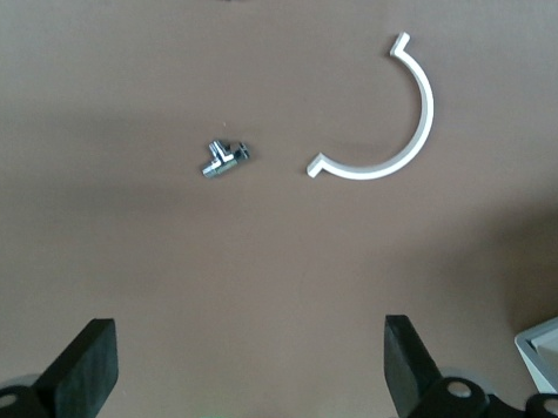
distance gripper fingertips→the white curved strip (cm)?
Roughly 38.1 cm

